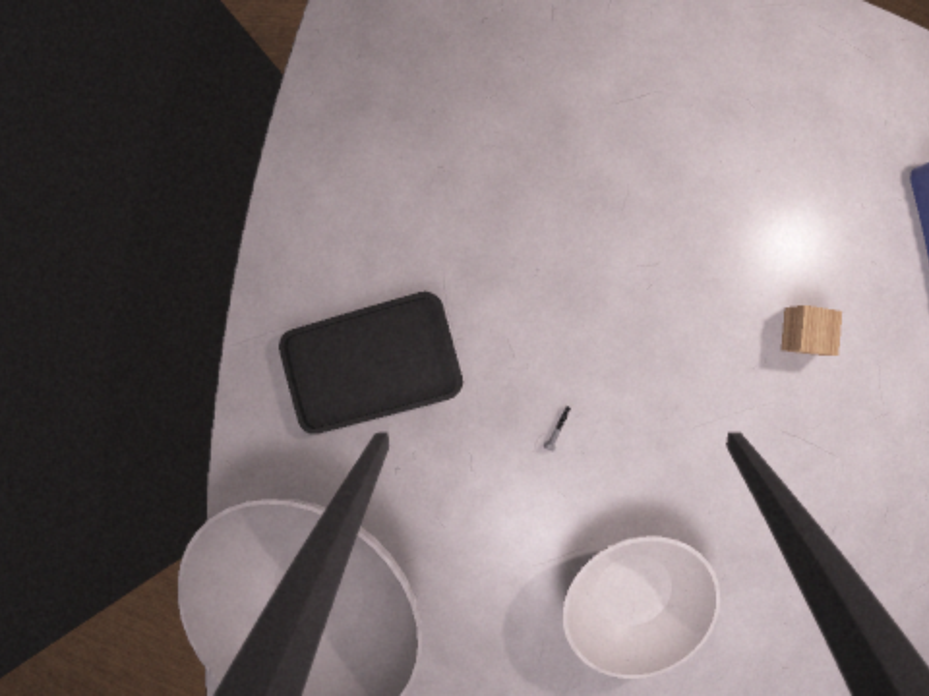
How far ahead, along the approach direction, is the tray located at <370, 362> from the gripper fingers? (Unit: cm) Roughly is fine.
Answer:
24 cm
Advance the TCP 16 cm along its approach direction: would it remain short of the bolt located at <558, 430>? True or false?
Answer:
true
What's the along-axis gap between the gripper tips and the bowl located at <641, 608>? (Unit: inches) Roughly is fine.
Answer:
7 in
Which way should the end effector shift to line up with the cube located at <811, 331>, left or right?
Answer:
right
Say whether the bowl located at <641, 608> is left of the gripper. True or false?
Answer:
false
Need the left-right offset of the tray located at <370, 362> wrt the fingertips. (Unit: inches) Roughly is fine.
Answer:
left: 5 in
